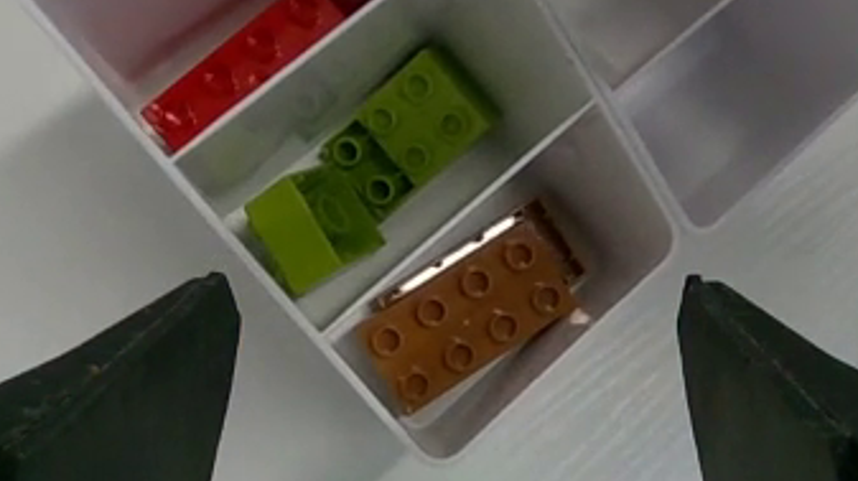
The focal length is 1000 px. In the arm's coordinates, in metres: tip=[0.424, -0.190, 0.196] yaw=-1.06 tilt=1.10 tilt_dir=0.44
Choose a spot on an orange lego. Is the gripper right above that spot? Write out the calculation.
Orange lego: at (469, 304)
Going straight down, the gripper lands at: (393, 355)
Gap right in the picture ≈ 0.023 m
Gap up in the picture ≈ 0.016 m
Picture right, in the arm's axes = (cos(yaw), sin(yaw)) = (cos(-1.06), sin(-1.06)) = (0.489, -0.872)
Picture up, in the arm's axes = (-sin(yaw), cos(yaw)) = (0.872, 0.489)
Move = gap right × picture right + gap up × picture up = 0.023 × (0.489, -0.872) + 0.016 × (0.872, 0.489) = (0.025, -0.012) m
Goal = tip + move = (0.424, -0.190) + (0.025, -0.012) = (0.449, -0.202) m
Length of the move = √(0.025² + (-0.012)²) = 0.028 m
Lined up (within 0.02 m)? 0.028 ≥ 0.02, so no
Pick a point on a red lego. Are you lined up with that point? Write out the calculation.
Red lego: at (255, 57)
Going straight down, the gripper lands at: (393, 355)
Gap right in the picture ≈ -0.043 m
Gap up in the picture ≈ 0.083 m
Picture right, in the arm's axes = (cos(yaw), sin(yaw)) = (cos(-1.06), sin(-1.06)) = (0.489, -0.872)
Picture up, in the arm's axes = (-sin(yaw), cos(yaw)) = (0.872, 0.489)
Move = gap right × picture right + gap up × picture up = -0.043 × (0.489, -0.872) + 0.083 × (0.872, 0.489) = (0.051, 0.078) m
Goal = tip + move = (0.424, -0.190) + (0.051, 0.078) = (0.475, -0.112) m
Length of the move = √(0.051² + 0.078²) = 0.093 m
Lined up (within 0.02 m)? 0.093 ≥ 0.02, so no
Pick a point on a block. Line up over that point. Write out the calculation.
Block: at (429, 110)
Going straight down, the gripper lands at: (393, 355)
Gap right in the picture ≈ 0.009 m
Gap up in the picture ≈ 0.075 m
Picture right, in the arm's axes = (cos(yaw), sin(yaw)) = (cos(-1.06), sin(-1.06)) = (0.489, -0.872)
Picture up, in the arm's axes = (-sin(yaw), cos(yaw)) = (0.872, 0.489)
Move = gap right × picture right + gap up × picture up = 0.009 × (0.489, -0.872) + 0.075 × (0.872, 0.489) = (0.070, 0.029) m
Goal = tip + move = (0.424, -0.190) + (0.070, 0.029) = (0.494, -0.161) m
Length of the move = √(0.070² + 0.029²) = 0.076 m
Lined up already (within 0.02 m)? 0.076 ≥ 0.02, so no
